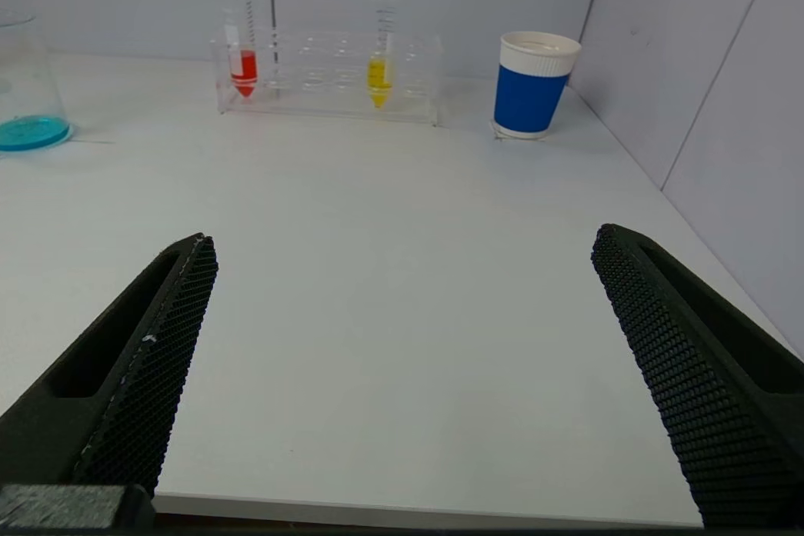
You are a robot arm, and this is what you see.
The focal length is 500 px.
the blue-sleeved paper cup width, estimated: 62 millimeters
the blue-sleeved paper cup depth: 459 millimeters
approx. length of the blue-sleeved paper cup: 110 millimeters
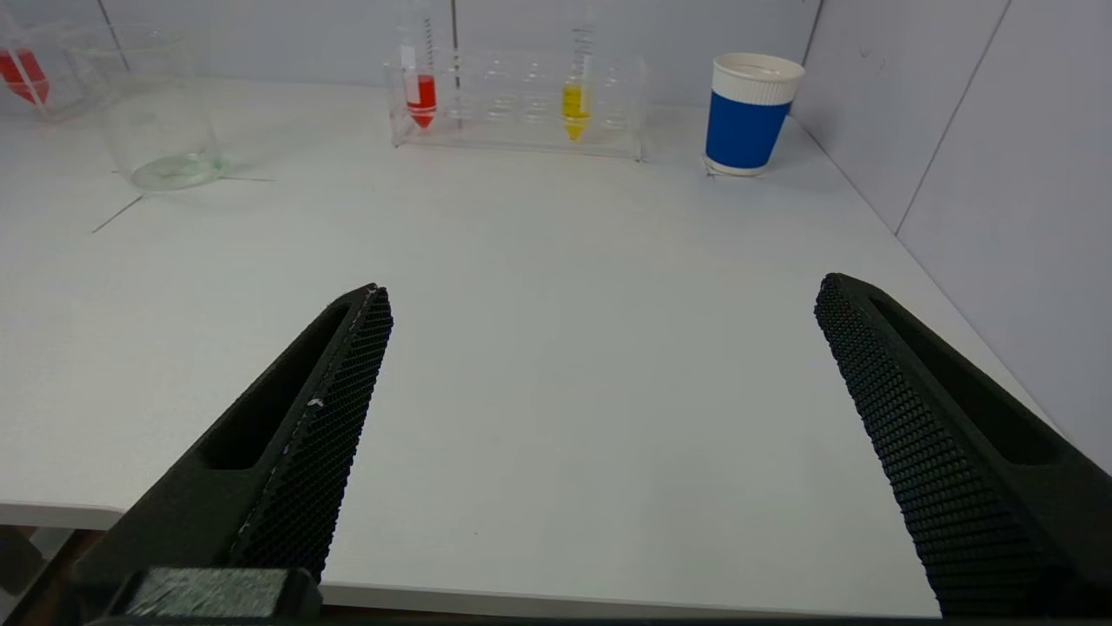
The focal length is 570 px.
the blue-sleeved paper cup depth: 459 millimeters
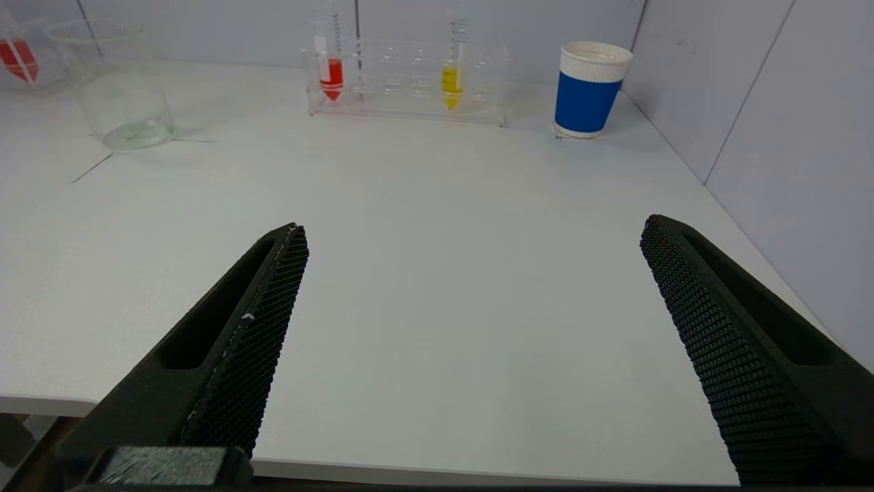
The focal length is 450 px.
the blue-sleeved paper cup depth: 456 millimeters
